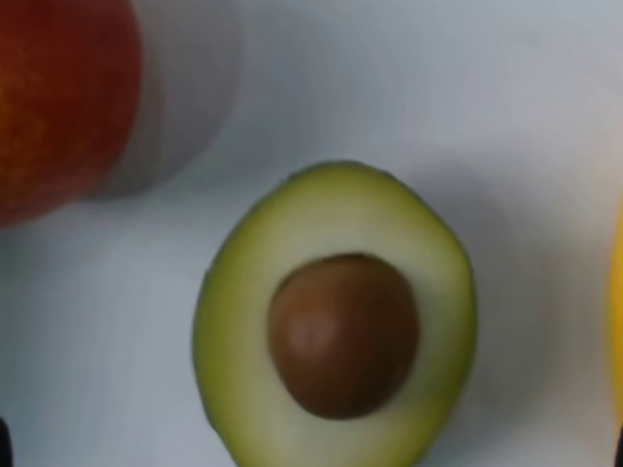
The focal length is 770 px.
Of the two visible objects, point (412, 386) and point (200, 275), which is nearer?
point (412, 386)

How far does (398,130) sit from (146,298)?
8.8 cm

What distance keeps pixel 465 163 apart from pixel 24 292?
13.5 cm

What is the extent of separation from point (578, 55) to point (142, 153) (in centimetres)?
12.0

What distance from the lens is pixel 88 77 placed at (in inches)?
6.57

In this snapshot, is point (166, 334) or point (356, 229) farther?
point (166, 334)

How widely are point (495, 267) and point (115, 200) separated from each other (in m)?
0.110

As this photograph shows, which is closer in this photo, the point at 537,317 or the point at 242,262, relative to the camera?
the point at 242,262

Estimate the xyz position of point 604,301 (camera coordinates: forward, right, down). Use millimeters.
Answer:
(209, 78, 18)

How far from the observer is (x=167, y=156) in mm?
219

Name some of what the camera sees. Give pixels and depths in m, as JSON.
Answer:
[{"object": "avocado", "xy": [339, 344], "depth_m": 0.162}]

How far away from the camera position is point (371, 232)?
173 millimetres

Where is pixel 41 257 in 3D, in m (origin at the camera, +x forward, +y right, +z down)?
(0.230, -0.081, 0.007)

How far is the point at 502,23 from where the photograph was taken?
0.203 meters

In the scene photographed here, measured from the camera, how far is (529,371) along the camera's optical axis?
21.9cm

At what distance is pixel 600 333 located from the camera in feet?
0.690

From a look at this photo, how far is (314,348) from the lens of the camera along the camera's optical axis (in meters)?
0.163

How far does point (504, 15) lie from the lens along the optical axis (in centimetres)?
20.3
